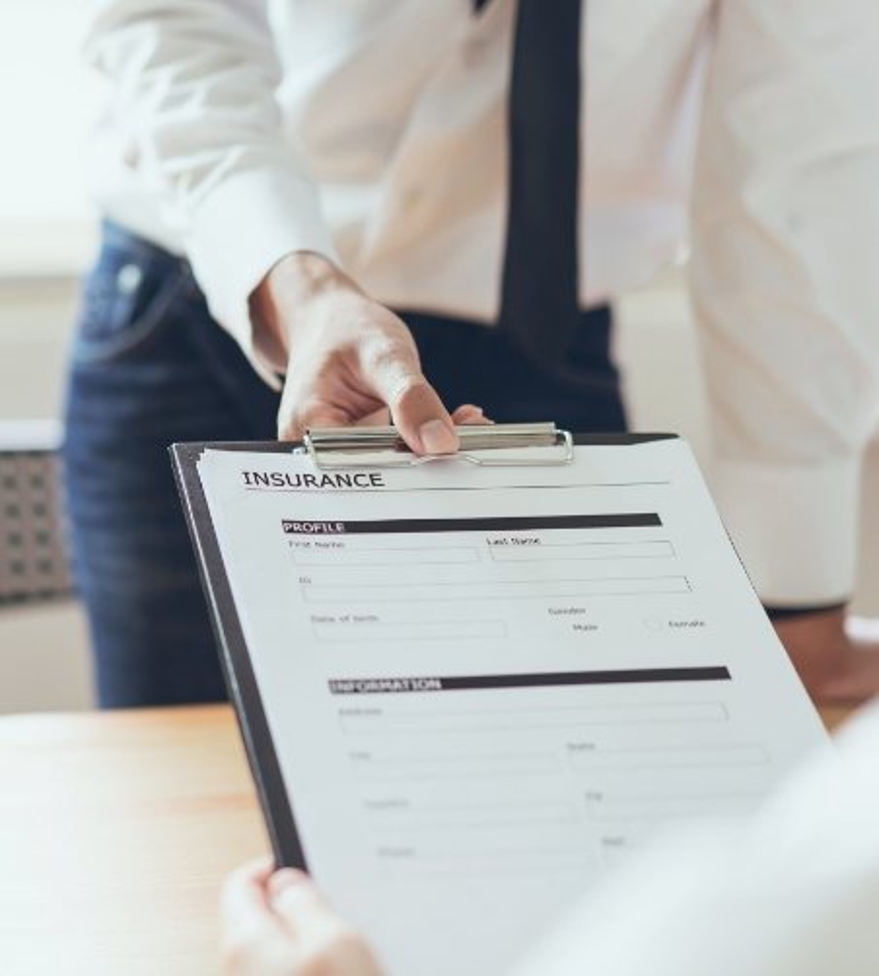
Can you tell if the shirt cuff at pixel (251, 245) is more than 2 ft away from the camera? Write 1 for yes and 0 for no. 1
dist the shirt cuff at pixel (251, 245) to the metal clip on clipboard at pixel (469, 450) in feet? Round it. 1 ft
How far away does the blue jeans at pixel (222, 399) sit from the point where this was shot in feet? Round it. 6 ft
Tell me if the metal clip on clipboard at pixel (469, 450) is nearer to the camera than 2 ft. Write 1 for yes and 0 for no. 0
